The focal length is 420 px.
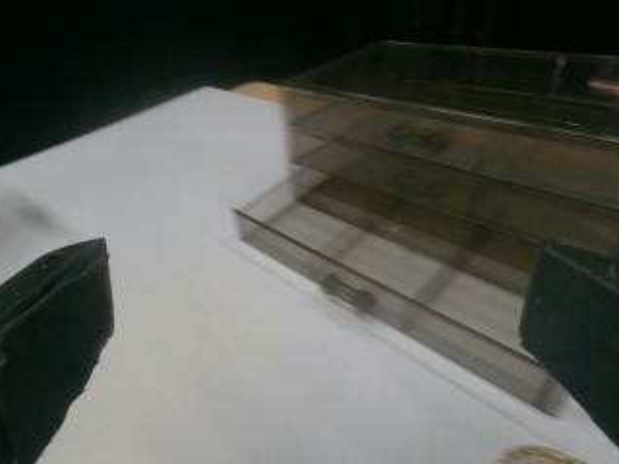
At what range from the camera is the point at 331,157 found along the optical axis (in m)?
0.318

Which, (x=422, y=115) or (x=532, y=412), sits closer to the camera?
(x=532, y=412)

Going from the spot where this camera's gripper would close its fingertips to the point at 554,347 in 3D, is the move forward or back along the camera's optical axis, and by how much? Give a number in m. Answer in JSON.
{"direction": "back", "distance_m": 0.027}

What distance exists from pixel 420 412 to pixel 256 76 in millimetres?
740

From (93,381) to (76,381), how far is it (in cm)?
19.8

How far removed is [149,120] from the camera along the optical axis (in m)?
0.588

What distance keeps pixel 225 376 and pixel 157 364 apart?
4.4 cm

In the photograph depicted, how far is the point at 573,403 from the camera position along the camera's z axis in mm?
210

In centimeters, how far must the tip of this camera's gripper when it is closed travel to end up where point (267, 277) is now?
18.8

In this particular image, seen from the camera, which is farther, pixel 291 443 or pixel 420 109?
pixel 420 109

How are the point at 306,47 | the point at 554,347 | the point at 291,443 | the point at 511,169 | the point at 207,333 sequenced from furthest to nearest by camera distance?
the point at 306,47 > the point at 207,333 > the point at 511,169 > the point at 291,443 > the point at 554,347

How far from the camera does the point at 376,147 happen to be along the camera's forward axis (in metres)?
0.286

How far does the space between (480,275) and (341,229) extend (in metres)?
0.105

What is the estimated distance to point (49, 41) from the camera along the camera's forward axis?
1.739 feet

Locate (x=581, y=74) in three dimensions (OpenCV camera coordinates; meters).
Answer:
(0.180, -0.105, 0.296)

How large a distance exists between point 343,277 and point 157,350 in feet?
0.403

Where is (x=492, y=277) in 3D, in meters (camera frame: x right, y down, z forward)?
(0.115, 0.029, 0.276)

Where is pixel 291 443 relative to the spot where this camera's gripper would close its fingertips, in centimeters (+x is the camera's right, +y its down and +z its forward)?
(-0.8, 9.6, 8.9)

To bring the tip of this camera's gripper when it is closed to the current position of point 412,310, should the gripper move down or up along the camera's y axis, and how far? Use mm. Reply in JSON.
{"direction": "down", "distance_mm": 36}

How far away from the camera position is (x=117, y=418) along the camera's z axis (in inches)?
8.54

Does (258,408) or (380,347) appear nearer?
(258,408)

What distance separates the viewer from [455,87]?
0.348 m

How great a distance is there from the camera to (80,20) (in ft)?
1.811

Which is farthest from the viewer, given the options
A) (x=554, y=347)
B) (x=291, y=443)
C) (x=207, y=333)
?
(x=207, y=333)

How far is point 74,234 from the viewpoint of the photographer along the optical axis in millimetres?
362

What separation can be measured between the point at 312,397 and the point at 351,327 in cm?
5.1

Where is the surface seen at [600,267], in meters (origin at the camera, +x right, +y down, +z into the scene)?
(0.053, 0.007, 0.081)
